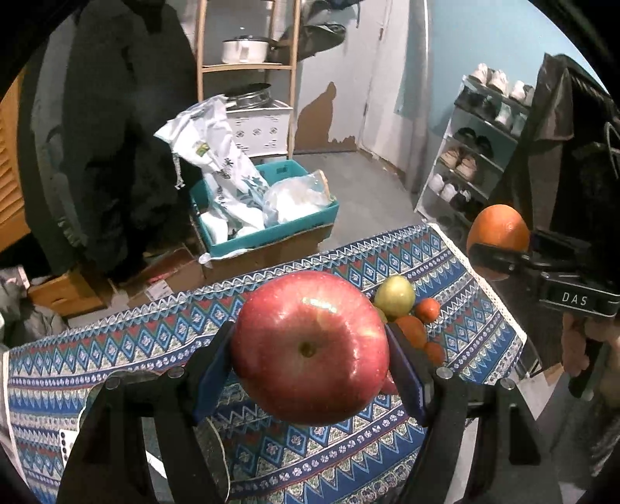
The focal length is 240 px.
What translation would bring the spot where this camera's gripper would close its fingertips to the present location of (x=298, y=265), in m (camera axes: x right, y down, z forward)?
(-0.018, -0.028, 0.287)

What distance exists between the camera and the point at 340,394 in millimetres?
77

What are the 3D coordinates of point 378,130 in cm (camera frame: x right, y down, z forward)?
(55.3, -103.6, 160.8)

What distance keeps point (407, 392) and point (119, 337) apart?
1.346ft

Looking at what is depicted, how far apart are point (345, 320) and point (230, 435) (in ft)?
0.828

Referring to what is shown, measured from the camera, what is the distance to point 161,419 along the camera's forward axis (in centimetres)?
4.8

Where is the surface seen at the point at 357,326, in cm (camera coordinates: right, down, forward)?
(1.9, 2.5, 8.7)

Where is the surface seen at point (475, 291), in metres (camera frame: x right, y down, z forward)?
(0.374, 0.067, 0.435)

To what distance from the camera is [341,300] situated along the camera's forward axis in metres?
0.092

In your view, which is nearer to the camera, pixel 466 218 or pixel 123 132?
pixel 123 132

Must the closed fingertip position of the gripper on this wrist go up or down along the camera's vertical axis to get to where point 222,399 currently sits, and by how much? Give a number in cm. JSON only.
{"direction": "down", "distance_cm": 14.0}

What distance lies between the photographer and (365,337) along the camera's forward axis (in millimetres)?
86

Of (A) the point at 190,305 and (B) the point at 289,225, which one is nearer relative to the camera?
(A) the point at 190,305

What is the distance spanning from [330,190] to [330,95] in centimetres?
75.5

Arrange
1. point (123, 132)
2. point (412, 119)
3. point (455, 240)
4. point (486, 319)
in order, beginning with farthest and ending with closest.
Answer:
point (412, 119), point (455, 240), point (486, 319), point (123, 132)

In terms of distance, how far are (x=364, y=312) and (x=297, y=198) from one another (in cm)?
54.2

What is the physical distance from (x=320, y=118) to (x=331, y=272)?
1509 mm

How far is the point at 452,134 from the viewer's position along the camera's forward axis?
917mm

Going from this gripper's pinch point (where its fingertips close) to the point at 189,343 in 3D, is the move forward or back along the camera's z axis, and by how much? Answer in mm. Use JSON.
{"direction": "forward", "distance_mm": 169}

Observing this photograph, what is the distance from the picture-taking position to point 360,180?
148.0 centimetres

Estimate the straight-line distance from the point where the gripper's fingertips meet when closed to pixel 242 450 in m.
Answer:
0.219

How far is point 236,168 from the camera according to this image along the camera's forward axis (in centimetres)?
57.3

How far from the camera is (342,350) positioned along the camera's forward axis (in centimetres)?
8.2

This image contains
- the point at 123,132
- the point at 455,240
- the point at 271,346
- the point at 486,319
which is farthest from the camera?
the point at 455,240

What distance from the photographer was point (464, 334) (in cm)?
38.0

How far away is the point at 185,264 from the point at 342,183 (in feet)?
3.555

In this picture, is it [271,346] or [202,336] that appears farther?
[202,336]
